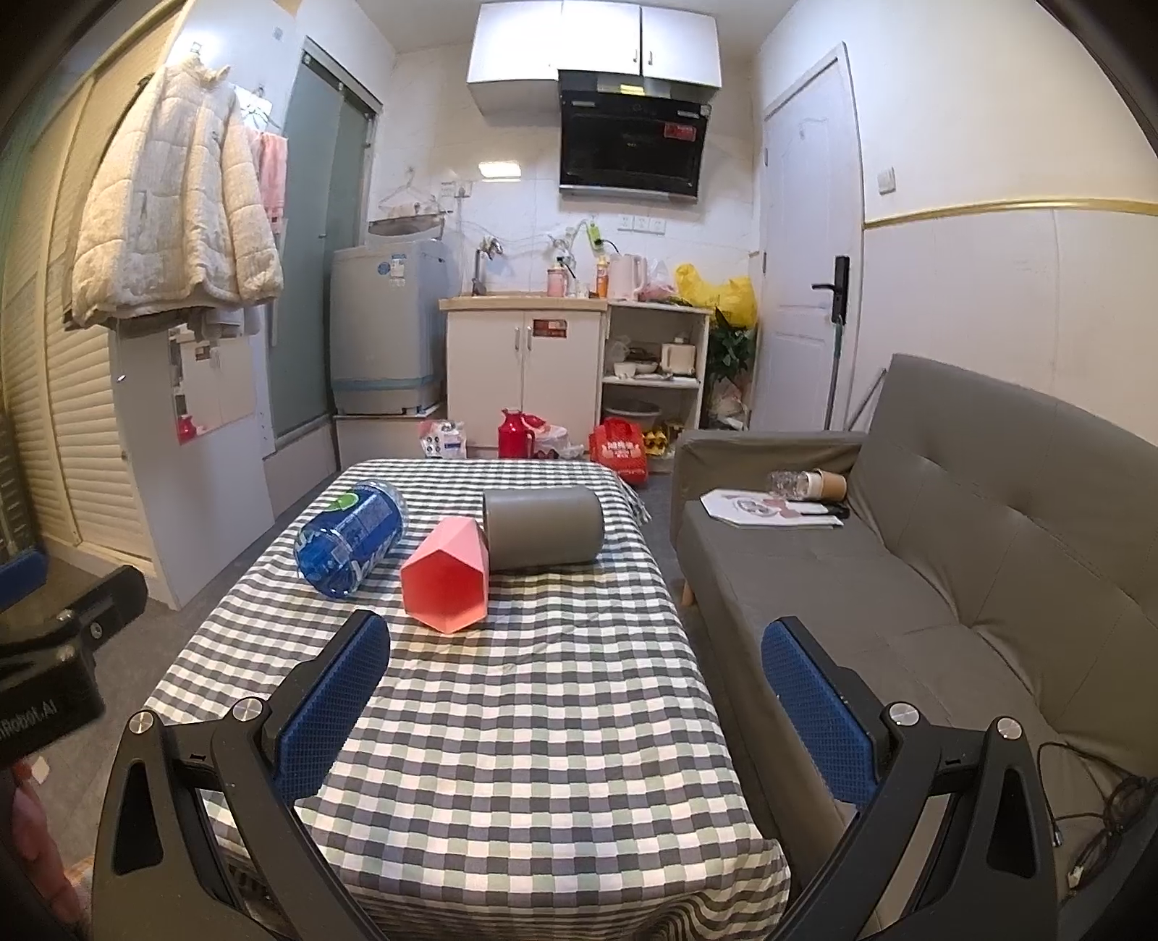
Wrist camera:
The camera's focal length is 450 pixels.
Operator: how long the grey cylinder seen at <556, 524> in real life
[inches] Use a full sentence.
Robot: The longest visible dimension of the grey cylinder seen at <556, 524> is 4 inches.
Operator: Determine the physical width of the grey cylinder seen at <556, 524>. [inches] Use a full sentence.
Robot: To fit around the grey cylinder seen at <556, 524>, the fingers should spread 3 inches.
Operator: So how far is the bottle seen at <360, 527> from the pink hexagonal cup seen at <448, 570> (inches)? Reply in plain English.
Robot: Straight-line distance, the bottle seen at <360, 527> to the pink hexagonal cup seen at <448, 570>: 4 inches.
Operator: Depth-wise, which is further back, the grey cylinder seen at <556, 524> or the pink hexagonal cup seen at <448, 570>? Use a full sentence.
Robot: Between the grey cylinder seen at <556, 524> and the pink hexagonal cup seen at <448, 570>, the object deeper in the scene is the grey cylinder.
